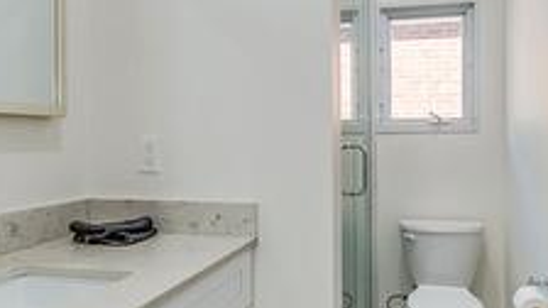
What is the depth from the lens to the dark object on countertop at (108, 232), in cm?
135.5
